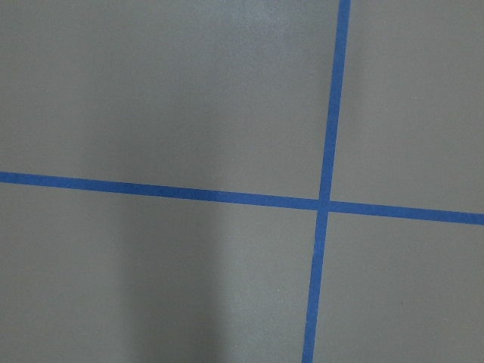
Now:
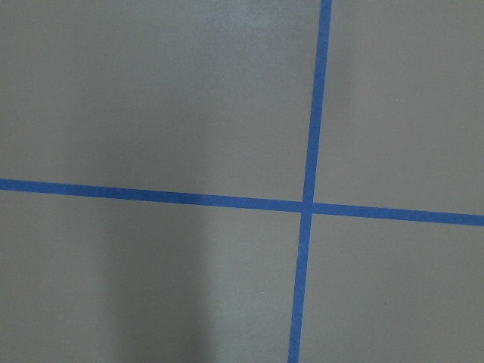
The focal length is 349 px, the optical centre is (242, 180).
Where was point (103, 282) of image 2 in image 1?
[120, 276]
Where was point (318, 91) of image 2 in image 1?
[335, 88]
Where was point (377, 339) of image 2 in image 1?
[393, 339]
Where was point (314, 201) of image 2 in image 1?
[331, 199]
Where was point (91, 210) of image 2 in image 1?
[109, 205]
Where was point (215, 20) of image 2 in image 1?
[233, 17]
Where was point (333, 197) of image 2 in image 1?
[349, 195]
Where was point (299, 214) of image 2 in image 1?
[315, 212]
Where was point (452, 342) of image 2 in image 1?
[470, 343]
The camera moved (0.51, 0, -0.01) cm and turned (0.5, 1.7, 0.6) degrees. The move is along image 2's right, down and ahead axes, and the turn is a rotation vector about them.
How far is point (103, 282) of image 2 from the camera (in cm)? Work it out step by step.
In image 1: (120, 276)
Lens distortion: small
Without the rotation = (120, 276) rotated by (-0.5, -1.7, -0.6) degrees = (109, 282)
Shift in x = 109 − 103 = 6 px, too small to triangulate
Estimated depth ≈ 32.4 cm
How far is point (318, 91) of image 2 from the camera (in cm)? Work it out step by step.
In image 1: (335, 88)
Lens distortion: small
Without the rotation = (335, 88) rotated by (-0.5, -1.7, -0.6) degrees = (323, 91)
Shift in x = 323 − 318 = 5 px, too small to triangulate
Estimated depth ≈ 31.9 cm
